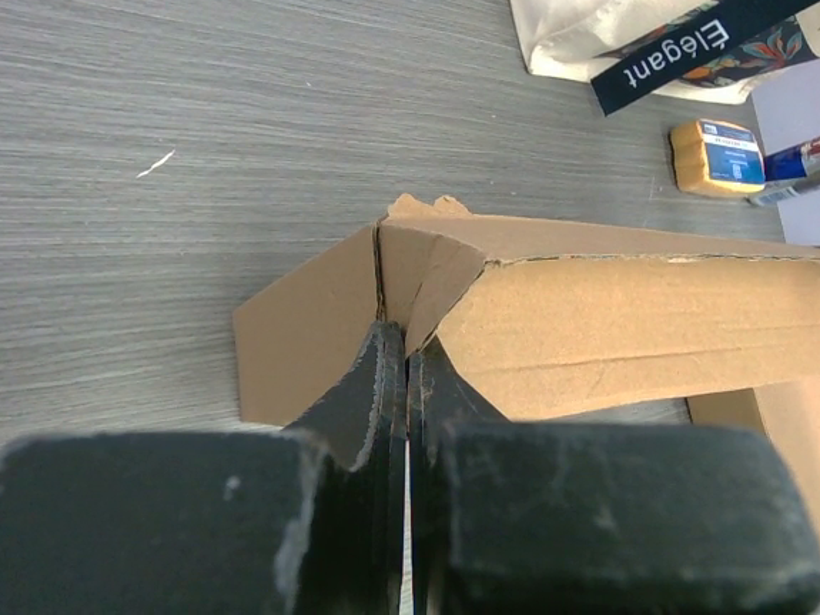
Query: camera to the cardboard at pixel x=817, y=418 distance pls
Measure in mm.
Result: 478 mm
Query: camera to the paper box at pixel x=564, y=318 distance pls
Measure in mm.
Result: 201 mm
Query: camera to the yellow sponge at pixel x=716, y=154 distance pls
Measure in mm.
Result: 542 mm
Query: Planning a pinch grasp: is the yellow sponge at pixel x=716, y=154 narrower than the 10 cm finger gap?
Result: yes
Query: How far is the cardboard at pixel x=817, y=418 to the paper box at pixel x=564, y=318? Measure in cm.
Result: 41.7 cm
